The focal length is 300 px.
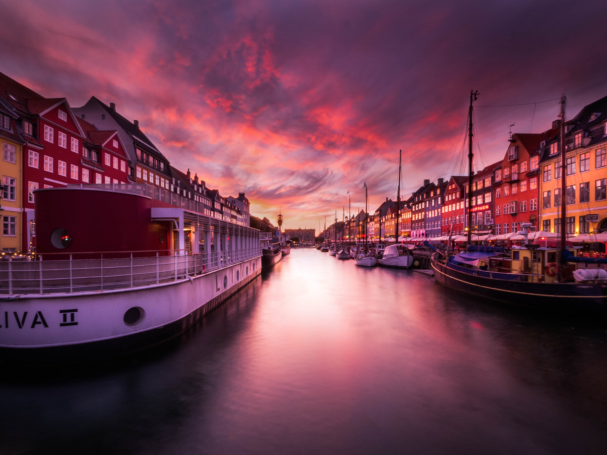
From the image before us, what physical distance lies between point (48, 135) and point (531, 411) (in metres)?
38.2

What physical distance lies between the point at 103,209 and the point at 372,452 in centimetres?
1186

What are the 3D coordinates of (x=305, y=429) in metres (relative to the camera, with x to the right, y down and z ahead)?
(0.05, 5.00, 7.34)

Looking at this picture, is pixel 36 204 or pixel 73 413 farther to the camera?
pixel 36 204

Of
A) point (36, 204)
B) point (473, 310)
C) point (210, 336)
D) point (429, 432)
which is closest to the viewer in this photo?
point (429, 432)

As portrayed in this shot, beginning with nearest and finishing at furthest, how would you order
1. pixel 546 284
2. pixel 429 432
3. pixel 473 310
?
pixel 429 432, pixel 546 284, pixel 473 310

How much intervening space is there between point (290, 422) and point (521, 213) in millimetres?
46198

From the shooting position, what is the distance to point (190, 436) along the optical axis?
707cm

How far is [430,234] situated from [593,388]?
6939cm

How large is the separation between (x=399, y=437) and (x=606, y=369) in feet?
31.5

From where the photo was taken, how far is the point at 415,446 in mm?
6761

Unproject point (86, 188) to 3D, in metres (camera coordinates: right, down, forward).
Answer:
(-8.20, -1.46, 11.31)

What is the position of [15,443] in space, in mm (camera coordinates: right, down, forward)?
(-6417, 4833, 6670)

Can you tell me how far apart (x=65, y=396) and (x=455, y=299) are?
24647 millimetres

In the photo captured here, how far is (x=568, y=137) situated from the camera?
33.9 m

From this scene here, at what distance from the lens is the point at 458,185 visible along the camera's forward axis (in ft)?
200

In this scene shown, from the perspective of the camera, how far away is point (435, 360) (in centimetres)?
1206

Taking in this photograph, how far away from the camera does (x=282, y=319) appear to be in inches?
719

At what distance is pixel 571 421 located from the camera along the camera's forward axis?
767cm

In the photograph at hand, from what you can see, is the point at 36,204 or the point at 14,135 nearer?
the point at 36,204

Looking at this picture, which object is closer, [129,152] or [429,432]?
[429,432]

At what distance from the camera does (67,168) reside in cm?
2990

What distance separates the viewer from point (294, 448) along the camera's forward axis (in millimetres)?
6688
